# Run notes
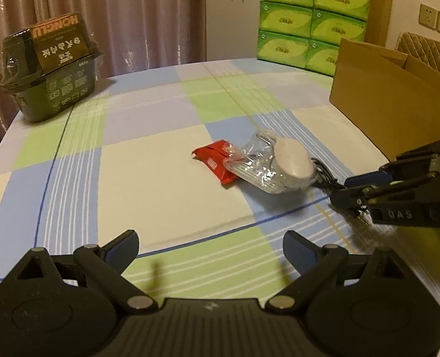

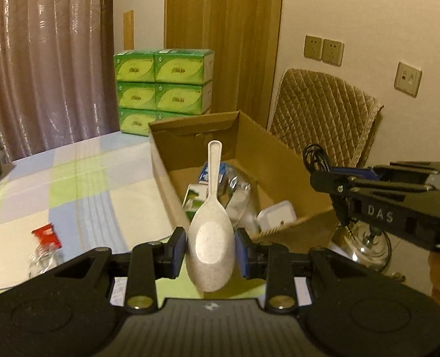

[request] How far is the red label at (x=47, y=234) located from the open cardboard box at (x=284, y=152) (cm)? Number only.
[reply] 45.7
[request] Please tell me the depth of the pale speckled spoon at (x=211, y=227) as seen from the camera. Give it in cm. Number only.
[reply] 15.8
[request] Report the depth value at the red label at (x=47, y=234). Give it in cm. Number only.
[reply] 34.8
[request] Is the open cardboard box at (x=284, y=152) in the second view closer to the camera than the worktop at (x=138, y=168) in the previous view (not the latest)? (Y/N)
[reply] N
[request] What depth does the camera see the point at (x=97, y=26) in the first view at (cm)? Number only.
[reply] 94.2
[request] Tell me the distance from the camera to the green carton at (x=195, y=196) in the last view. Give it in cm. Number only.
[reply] 41.9
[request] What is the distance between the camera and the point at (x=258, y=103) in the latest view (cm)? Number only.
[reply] 101.6
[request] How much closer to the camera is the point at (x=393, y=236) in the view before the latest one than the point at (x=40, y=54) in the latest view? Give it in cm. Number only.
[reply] 74.7
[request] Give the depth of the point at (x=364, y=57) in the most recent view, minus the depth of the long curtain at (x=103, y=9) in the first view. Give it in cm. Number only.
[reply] -26.6
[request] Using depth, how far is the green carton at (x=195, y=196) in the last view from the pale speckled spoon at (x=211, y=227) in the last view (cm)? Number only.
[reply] 26.4
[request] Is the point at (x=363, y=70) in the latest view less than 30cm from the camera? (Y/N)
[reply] N
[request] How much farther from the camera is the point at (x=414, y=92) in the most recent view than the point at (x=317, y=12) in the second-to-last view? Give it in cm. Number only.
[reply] 9.7
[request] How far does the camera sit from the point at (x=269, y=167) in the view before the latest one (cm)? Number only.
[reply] 20.9
